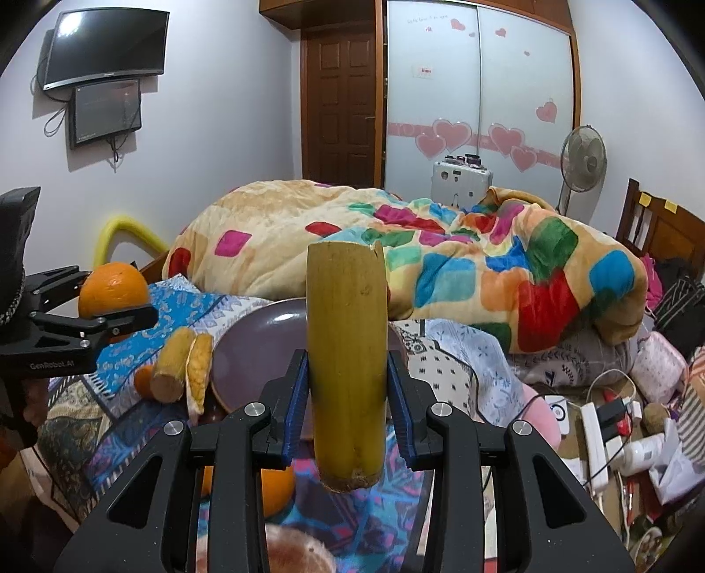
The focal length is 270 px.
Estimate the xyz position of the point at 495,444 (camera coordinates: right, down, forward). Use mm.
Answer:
(43, 44, 61)

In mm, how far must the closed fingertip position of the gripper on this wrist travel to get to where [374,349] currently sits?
32

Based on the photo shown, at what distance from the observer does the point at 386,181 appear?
6.391 feet

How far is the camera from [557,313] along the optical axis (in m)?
0.38

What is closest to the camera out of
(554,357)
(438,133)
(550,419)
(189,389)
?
(189,389)

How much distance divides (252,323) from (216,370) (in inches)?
3.28

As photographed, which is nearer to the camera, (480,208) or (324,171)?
(480,208)

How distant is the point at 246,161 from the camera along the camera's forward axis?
1.93 metres

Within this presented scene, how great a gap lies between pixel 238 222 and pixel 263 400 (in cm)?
69.7

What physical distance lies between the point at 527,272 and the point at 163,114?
1.78 metres

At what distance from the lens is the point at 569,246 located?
40.3cm

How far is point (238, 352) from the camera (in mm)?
271

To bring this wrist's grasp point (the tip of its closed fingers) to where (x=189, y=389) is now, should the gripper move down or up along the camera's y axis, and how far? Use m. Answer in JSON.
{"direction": "down", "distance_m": 0.044}

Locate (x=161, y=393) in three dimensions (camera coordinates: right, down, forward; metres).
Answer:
(-0.159, 0.088, 0.187)

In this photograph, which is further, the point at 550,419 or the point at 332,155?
the point at 332,155

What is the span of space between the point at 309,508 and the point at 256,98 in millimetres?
2512

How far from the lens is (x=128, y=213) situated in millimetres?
1029

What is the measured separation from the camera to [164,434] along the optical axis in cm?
5.8

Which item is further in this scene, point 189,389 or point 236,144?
point 236,144

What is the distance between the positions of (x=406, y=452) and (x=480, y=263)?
55.5 centimetres

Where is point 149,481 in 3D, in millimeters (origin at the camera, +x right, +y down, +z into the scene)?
(-52, 50, 45)

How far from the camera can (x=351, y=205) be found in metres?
0.88

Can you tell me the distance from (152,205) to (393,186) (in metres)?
1.66

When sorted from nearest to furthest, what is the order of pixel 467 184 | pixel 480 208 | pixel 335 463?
pixel 335 463 < pixel 480 208 < pixel 467 184

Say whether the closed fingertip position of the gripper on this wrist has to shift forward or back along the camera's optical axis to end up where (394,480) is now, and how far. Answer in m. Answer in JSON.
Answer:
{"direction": "forward", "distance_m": 0.035}

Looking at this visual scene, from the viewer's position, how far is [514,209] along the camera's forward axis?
2.145 feet

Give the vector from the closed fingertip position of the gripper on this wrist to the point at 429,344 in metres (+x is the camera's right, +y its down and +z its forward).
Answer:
(0.093, 0.021, 0.157)
